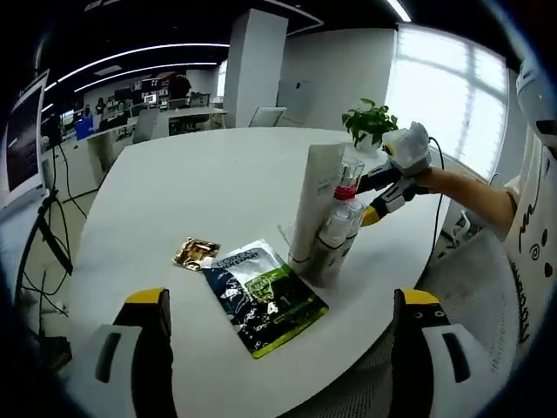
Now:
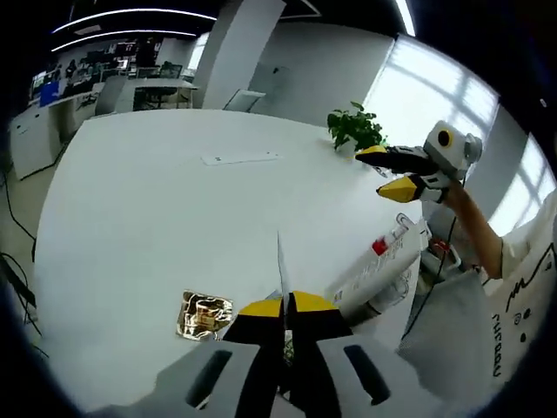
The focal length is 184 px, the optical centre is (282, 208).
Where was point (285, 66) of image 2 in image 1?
[306, 80]
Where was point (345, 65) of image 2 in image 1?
[360, 67]
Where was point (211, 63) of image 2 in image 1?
[235, 87]
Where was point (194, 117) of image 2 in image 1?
[220, 135]
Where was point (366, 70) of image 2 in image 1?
[380, 67]
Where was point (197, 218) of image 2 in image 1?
[210, 197]
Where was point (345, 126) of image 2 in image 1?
[359, 123]
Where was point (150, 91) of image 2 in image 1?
[184, 120]
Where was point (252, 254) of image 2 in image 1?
[246, 217]
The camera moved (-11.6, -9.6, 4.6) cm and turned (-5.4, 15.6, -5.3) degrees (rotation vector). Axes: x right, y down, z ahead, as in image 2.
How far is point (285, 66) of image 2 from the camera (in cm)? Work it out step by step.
In image 1: (306, 80)
Lens distortion: too large to triangulate
Depth ≈ 250.6 cm
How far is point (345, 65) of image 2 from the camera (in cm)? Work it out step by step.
In image 1: (360, 67)
Lens distortion: too large to triangulate
Depth ≈ 198.9 cm
